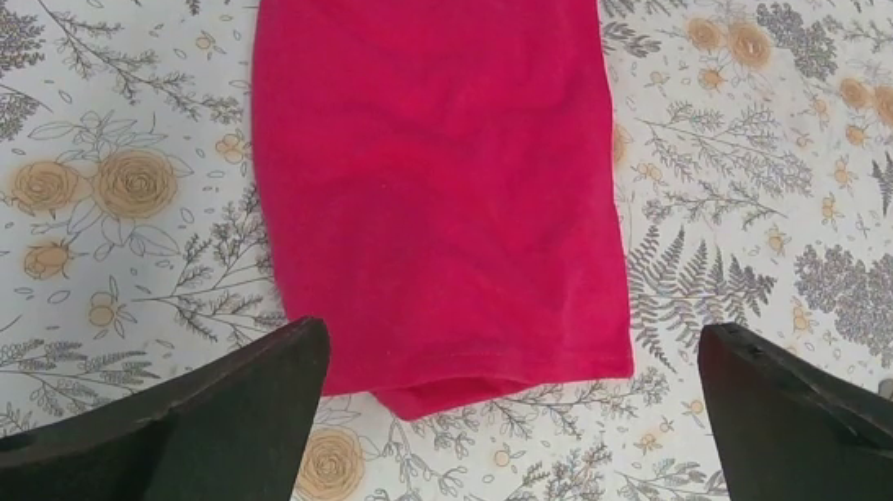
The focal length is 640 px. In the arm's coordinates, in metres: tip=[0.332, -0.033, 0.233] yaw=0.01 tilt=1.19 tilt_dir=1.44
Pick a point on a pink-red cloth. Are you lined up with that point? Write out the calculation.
Pink-red cloth: pixel (433, 115)
Spot straight below the gripper: (391, 394)
Gap right in the picture ≈ 0.016 m
Gap up in the picture ≈ 0.166 m
Picture right, in the arm's axes = (cos(yaw), sin(yaw)) = (cos(0.01), sin(0.01)) = (1.000, 0.010)
Picture up, in the arm's axes = (-sin(yaw), cos(yaw)) = (-0.010, 1.000)
Move = gap right × picture right + gap up × picture up = 0.016 × (1.000, 0.010) + 0.166 × (-0.010, 1.000) = (0.014, 0.166) m
Goal = tip + move = (0.332, -0.033) + (0.014, 0.166) = (0.346, 0.133) m
Distance to move = √(0.014² + 0.166²) = 0.167 m
Lined up (within 0.02 m)? 0.167 ≥ 0.02, so no
